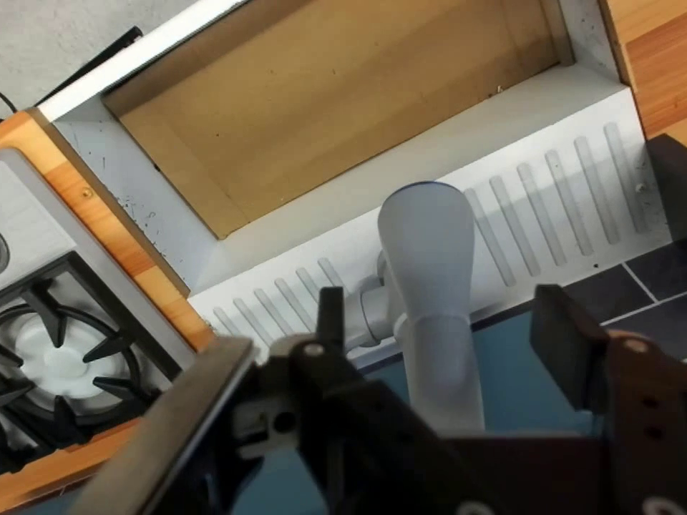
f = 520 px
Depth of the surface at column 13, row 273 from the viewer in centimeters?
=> Roughly 36.7 centimetres.
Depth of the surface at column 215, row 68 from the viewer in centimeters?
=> Roughly 39.4 centimetres.
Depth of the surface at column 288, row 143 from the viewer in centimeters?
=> Roughly 42.4 centimetres.
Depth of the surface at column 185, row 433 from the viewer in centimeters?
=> Roughly 9.1 centimetres.
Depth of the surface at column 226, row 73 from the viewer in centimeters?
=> Roughly 39.6 centimetres.
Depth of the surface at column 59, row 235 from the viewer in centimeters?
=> Roughly 35.5 centimetres.
